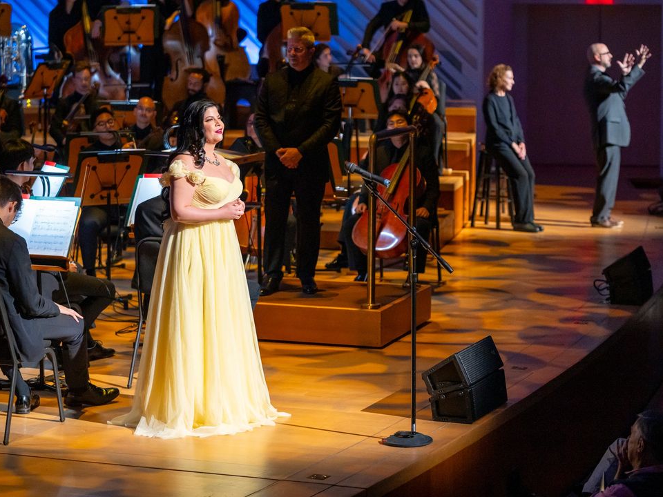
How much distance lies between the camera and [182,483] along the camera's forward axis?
7.37 metres

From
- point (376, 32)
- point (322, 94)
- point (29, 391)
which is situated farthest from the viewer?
point (376, 32)

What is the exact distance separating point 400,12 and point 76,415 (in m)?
12.7

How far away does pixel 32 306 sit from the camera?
27.8 feet

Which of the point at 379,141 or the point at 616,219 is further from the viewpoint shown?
the point at 616,219

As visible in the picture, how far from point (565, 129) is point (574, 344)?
1884 cm

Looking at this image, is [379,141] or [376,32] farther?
[376,32]

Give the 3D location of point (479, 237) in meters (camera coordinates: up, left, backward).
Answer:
(0.09, -1.24, -18.85)

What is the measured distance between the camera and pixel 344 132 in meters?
19.4

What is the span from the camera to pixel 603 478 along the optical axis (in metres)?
8.38

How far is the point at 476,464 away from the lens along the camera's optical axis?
8.87 metres

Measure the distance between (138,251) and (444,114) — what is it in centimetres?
1008

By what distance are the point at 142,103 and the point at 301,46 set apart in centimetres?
544

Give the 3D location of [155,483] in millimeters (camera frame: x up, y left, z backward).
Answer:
(-771, 576, -7379)

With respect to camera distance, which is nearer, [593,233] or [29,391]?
[29,391]

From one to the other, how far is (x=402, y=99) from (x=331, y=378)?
6.57 meters

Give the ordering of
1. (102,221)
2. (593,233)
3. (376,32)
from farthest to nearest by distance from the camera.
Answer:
(376,32)
(593,233)
(102,221)

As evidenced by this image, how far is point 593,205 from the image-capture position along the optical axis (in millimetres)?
21452

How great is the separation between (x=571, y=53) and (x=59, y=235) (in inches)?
824

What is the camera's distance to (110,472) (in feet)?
25.0

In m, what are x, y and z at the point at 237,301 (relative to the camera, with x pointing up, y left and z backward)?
(-0.21, 0.37, -8.85)

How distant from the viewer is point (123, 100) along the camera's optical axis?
21.8 meters

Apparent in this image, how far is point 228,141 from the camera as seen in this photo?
2049 cm
